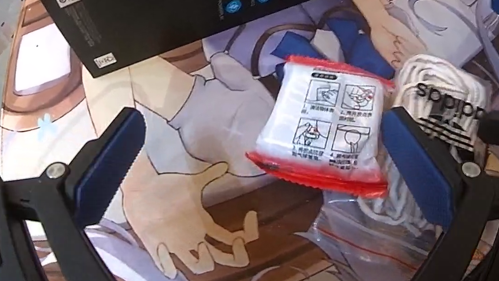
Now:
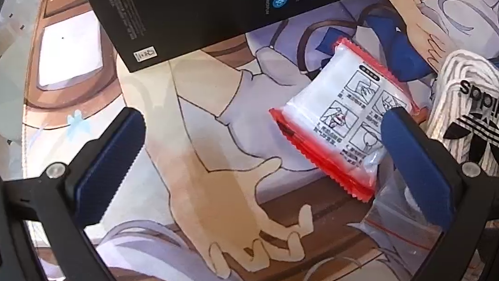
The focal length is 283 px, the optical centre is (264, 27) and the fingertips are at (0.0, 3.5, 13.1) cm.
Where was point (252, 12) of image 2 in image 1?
[207, 18]
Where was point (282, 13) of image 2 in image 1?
[238, 18]
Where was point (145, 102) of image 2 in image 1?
[105, 107]
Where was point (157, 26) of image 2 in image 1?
[115, 34]
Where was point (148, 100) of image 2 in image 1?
[107, 105]
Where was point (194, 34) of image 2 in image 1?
[151, 40]
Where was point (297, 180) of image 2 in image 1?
[243, 185]
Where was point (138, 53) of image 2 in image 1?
[98, 59]
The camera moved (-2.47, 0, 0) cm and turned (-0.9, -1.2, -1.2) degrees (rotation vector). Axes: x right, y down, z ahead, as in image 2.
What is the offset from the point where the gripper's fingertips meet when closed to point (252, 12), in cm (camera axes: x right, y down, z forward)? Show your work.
In image 1: (207, 18)
Lens distortion: small
With the camera's turn undone = (207, 18) rotated by (0.9, 1.2, 1.2) degrees = (213, 12)
Parallax in x = 213 - 252 = -39 px
Pixels from centre = 213 - 264 = -51 px
Depth = (focal length * move right - pixels from centre * move ahead) / parallax = (283 * (-2.47) - (-51) * 0) / (-39) = (-699.01 - 0) / (-39) = -699.01 / (-39) = 17.9 cm
Right of the camera = (x - centre x) * depth / focal length = (252 - 264) * 17.9 / 283 = -0.8 cm
Down from the camera = (y - centre y) * depth / focal length = (12 - 27) * 17.9 / 283 = -0.9 cm
From the fingertips = (right, down, depth) - fingertips = (-0.8, -0.9, 17.9) - (0.0, 3.5, 13.1) = (-0.8, -4.4, 4.8) cm
Is that point where the fingertips would close? no
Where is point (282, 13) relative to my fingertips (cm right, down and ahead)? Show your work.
In image 1: (238, 18)
Lens distortion: small
With the camera's turn undone = (238, 18) rotated by (0.9, 1.2, 1.2) degrees = (244, 13)
Parallax in x = 244 - 282 = -38 px
Pixels from centre = 244 - 264 = -20 px
Depth = (focal length * move right - pixels from centre * move ahead) / parallax = (283 * (-2.47) - (-20) * 0) / (-38) = (-699.01 - 0) / (-38) = -699.01 / (-38) = 18.4 cm
Right of the camera = (x - centre x) * depth / focal length = (282 - 264) * 18.4 / 283 = 1.2 cm
Down from the camera = (y - centre y) * depth / focal length = (13 - 27) * 18.4 / 283 = -0.9 cm
From the fingertips = (right, down, depth) - fingertips = (1.2, -0.9, 18.4) - (0.0, 3.5, 13.1) = (1.2, -4.4, 5.3) cm
Is that point where the fingertips would close? no
